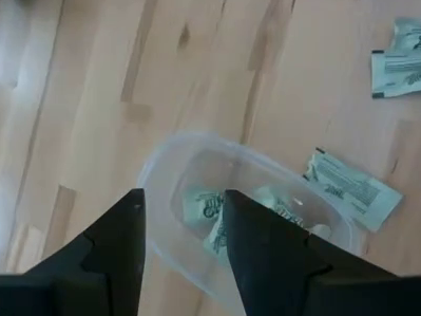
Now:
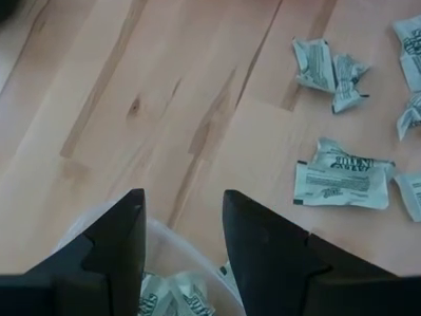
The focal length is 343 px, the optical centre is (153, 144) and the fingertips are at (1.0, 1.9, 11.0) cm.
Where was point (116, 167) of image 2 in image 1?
[177, 100]
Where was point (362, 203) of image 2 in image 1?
out of view
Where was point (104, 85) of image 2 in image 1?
[149, 21]
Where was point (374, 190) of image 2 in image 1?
out of view
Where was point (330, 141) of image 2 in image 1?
[410, 20]
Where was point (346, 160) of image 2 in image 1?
out of view
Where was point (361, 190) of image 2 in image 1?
out of view
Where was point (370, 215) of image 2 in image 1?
out of view
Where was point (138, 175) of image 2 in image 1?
[201, 104]
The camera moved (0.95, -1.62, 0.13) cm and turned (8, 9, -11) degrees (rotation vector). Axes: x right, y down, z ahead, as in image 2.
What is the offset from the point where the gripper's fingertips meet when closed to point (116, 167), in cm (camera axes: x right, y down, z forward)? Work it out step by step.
Match in image 1: (177, 100)
Lens distortion: small
Corrected for the turn = (177, 100) rotated by (-8, -9, 11) degrees = (127, 148)
Disparity in y = 148 - 167 = -19 px
Pixels from centre = 148 - 144 = 4 px
Depth = (focal length * move down - pixels from centre * move ahead) / disparity = (343 * (-1.62) - 4 * 0.13) / (-19) = (-555.66 - 0.52) / (-19) = -556.18 / (-19) = 29.3 cm
Right of the camera = (x - centre x) * depth / focal length = (116 - 153) * 29.3 / 343 = -3.2 cm
Down from the camera = (y - centre y) * depth / focal length = (167 - 144) * 29.3 / 343 = 2.0 cm
From the fingertips = (right, down, depth) - fingertips = (-3.2, 2.0, 29.3) - (1.0, 1.9, 11.0) = (-4.2, 0.1, 18.3) cm
Between the fingers? no
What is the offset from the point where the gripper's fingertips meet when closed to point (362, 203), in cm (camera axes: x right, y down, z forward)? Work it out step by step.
Match in image 1: out of view, so can't triangulate
Depth ≈ 23.8 cm
Right of the camera ≈ 14.7 cm
Down from the camera ≈ 4.1 cm
From the fingertips = (right, down, depth) - fingertips = (14.7, 4.1, 23.8) - (1.0, 1.9, 11.0) = (13.7, 2.2, 12.8) cm
Between the fingers? no
